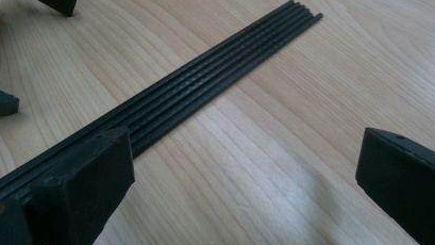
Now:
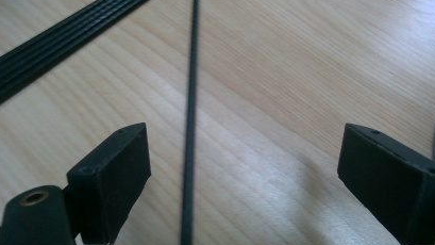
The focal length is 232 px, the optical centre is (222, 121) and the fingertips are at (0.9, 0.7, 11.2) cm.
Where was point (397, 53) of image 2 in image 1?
out of view
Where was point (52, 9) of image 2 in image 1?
[164, 56]
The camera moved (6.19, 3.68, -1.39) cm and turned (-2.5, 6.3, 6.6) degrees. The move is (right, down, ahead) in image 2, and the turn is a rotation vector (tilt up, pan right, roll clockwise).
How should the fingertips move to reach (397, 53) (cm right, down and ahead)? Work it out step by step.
Same point in image 1: out of view, so can't triangulate
Depth by eye ≈ 14.7 cm
Right of the camera = (x - centre x) × depth / focal length = (397 - 222) × 14.7 / 232 = 11.1 cm
Down from the camera = (y - centre y) × depth / focal length = (53 - 121) × 14.7 / 232 = -4.3 cm
Offset = (right, down, depth) - fingertips = (11.1, -4.3, 14.7) - (0.9, 0.7, 11.2) = (10.2, -5.0, 3.5) cm
Would the fingertips close on that exact spot? no
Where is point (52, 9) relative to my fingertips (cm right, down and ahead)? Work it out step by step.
Same point in image 1: (164, 56)
Lens distortion: small
Corrected for the turn = (164, 56) rotated by (2.5, -6.3, -6.6) degrees = (127, 51)
Shift in x = 127 - 52 = 75 px
Pixels from centre = 127 - 222 = -95 px
Depth = (focal length × move right - pixels from centre × move ahead) / shift = (232 × 6.19 - (-95) × (-1.39)) / 75 = (1436.08 - 132.05) / 75 = 1304.03 / 75 = 17.4 cm
Right of the camera ≈ -12.9 cm
Down from the camera ≈ -8.5 cm
Offset = (right, down, depth) - fingertips = (-12.9, -8.5, 17.4) - (0.9, 0.7, 11.2) = (-13.8, -9.2, 6.2) cm
Would the fingertips close on that exact spot? no
